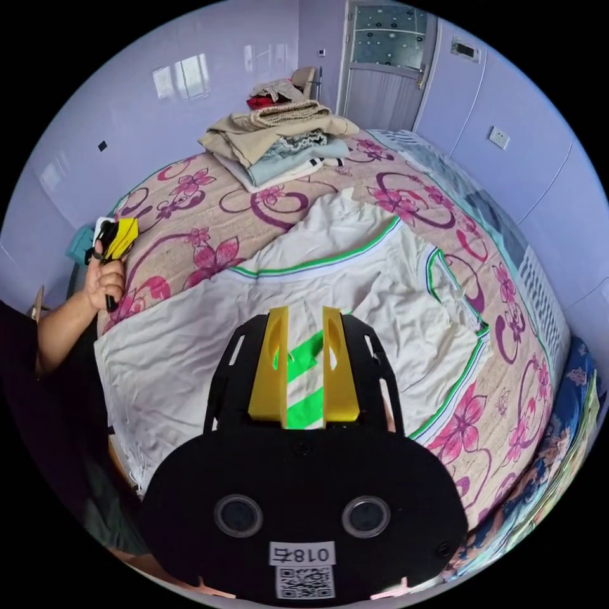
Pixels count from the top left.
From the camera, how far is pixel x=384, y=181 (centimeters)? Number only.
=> 36.5
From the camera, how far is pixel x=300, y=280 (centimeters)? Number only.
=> 24.8
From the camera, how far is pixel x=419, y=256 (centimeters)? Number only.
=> 26.6
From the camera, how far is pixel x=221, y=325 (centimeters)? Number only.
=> 22.6
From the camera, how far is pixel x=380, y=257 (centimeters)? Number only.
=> 26.5
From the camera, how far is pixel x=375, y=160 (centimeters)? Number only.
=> 40.7
